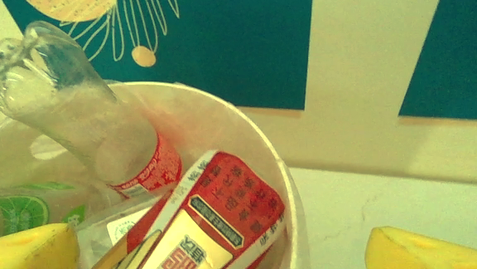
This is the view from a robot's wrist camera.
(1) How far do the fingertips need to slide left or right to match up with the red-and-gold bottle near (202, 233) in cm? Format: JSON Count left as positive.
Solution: {"left_cm": 0.9}
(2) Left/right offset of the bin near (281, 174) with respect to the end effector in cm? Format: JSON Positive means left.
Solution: {"left_cm": -3.7}
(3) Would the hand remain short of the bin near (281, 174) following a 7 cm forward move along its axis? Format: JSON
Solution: {"answer": true}
